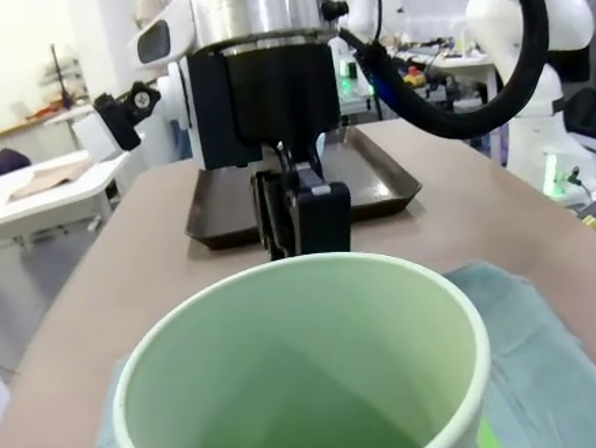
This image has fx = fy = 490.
Guess how far the tumbler @ column 312, row 387 is from the lens. A rough figure will do. Use a full sentence. Answer: From the viewpoint of this photo, the tumbler @ column 312, row 387 is 139 mm away.
Guess how far the spot at pixel column 202, row 202 is from the lens. A rough figure will do. Use a full sentence. Answer: From the viewpoint of this photo, the spot at pixel column 202, row 202 is 714 mm away.
Guess how far the spot at pixel column 181, row 244 is from the lens. A rough figure will do. Use a full sentence. Answer: From the viewpoint of this photo, the spot at pixel column 181, row 244 is 603 mm away.
Guess how far the spot at pixel column 280, row 100 is from the lens. A rough figure will do. Use a full sentence. Answer: From the viewpoint of this photo, the spot at pixel column 280, row 100 is 252 mm away.
